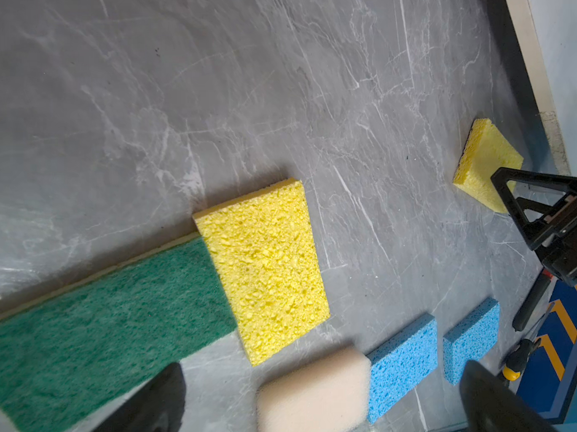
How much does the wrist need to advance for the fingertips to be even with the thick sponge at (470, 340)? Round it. 23 centimetres
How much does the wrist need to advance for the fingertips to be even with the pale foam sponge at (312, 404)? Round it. 9 centimetres
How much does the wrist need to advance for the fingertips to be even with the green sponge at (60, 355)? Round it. 4 centimetres
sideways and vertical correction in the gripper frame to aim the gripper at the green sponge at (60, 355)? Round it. left: 14 centimetres / down: 4 centimetres
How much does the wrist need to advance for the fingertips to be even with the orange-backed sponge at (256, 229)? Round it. 11 centimetres
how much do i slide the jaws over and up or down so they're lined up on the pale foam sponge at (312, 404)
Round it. left: 1 centimetre, down: 16 centimetres
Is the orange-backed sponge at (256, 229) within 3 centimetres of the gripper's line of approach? no
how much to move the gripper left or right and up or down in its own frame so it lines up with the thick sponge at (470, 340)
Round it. right: 21 centimetres / down: 25 centimetres
